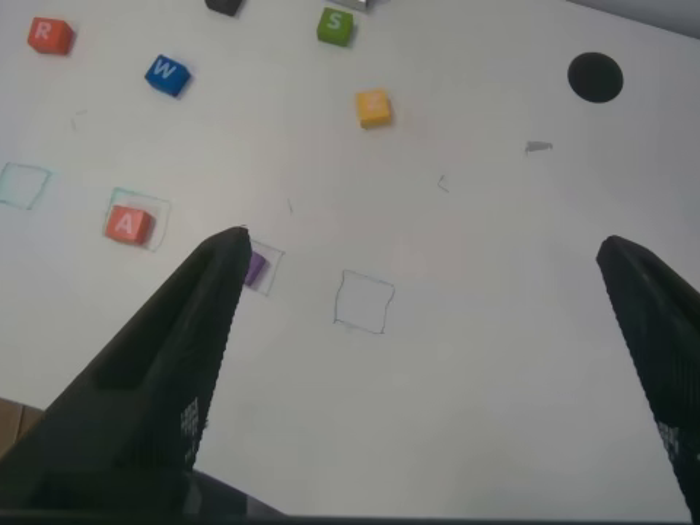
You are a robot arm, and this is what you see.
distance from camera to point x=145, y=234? About 45.3 cm.
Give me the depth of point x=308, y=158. The camera is 47.0 cm from point x=308, y=158.
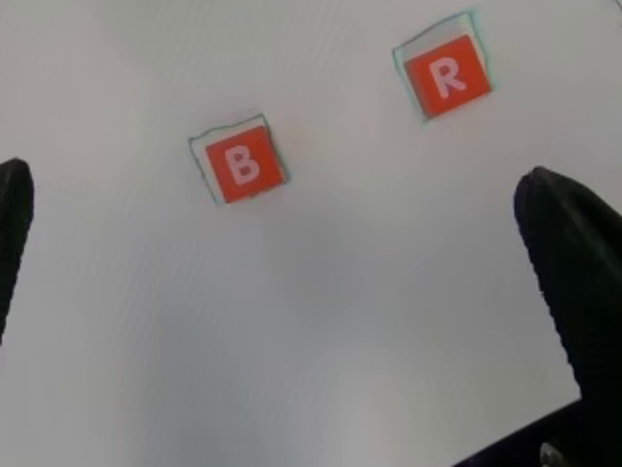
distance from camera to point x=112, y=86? About 30.6 cm.
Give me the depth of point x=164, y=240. The camera is 32.0 cm from point x=164, y=240.
